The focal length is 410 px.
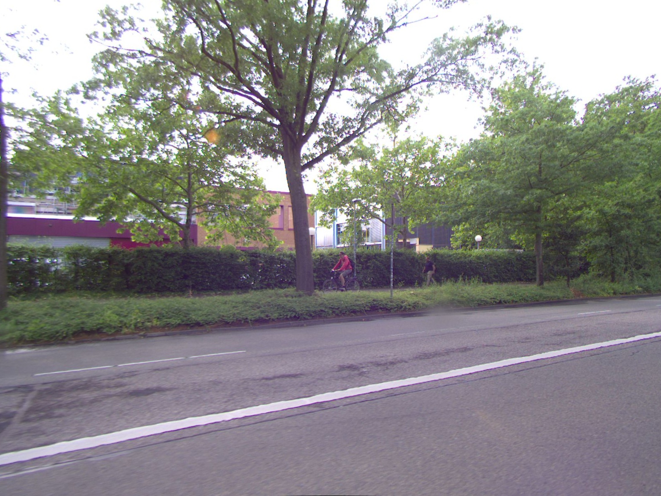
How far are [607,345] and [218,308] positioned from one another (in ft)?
26.5

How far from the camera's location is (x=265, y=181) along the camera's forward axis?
21734 millimetres

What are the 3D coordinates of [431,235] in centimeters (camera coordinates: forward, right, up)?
(6666, 1657, 197)

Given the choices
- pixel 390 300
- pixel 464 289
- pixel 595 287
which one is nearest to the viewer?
pixel 390 300

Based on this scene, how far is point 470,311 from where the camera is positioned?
11830 mm

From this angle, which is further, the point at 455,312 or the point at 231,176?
the point at 231,176

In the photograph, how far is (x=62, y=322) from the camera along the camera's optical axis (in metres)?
8.27

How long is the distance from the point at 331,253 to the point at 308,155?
826 centimetres

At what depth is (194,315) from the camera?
978 centimetres

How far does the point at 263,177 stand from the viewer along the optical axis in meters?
23.2

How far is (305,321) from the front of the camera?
10514 mm

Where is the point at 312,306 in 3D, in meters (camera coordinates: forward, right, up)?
(11.29, -0.51, -1.56)

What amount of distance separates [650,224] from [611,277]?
17.3 ft

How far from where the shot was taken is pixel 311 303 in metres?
11.2

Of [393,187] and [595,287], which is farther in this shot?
[393,187]

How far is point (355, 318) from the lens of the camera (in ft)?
34.5

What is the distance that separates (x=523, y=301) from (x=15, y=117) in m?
16.0

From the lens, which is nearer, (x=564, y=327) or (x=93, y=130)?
(x=564, y=327)

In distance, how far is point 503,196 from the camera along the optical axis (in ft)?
64.7

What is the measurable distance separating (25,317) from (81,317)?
1052 millimetres

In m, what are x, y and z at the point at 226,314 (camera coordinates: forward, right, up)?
(9.95, -2.55, -1.57)

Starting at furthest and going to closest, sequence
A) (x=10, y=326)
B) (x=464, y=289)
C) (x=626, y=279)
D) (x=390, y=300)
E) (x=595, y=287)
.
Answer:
(x=626, y=279), (x=595, y=287), (x=464, y=289), (x=390, y=300), (x=10, y=326)

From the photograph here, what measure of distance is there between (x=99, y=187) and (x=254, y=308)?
26.8ft
